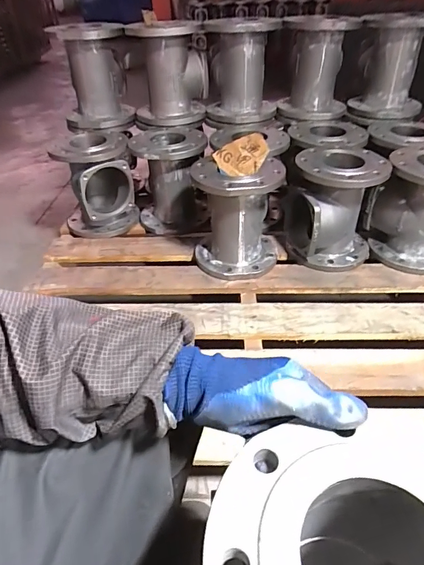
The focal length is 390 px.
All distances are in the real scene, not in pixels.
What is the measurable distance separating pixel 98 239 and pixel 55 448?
86.2 cm

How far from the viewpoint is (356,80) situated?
3.967 feet

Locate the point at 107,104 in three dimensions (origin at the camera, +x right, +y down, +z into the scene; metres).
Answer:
(-0.310, -0.525, 1.146)

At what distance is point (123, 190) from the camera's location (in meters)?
1.159

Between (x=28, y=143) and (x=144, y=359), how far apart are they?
2.204m

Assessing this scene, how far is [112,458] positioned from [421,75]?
8.107 feet

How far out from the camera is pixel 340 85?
1.238 metres

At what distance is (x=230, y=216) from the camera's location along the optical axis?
894mm

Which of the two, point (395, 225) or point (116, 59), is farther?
point (116, 59)

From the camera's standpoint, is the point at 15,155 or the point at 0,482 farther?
the point at 15,155

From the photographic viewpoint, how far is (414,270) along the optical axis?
95.0 centimetres

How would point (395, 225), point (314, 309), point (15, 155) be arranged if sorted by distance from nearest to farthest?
point (314, 309), point (395, 225), point (15, 155)

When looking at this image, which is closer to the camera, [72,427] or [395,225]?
[72,427]

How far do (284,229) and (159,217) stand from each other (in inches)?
14.47

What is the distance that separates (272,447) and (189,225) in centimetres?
90.3

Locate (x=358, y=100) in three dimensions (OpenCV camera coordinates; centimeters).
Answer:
(43.1, -53.5, 114.0)

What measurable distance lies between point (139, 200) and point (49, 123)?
1.224 metres

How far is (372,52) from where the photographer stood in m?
1.085

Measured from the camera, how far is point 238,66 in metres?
1.075

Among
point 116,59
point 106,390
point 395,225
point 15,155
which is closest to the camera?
point 106,390

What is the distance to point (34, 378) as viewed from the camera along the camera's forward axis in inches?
10.71

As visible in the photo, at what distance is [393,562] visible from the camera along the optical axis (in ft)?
1.085

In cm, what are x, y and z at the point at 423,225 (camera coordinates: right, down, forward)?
(49.5, -13.3, 90.8)
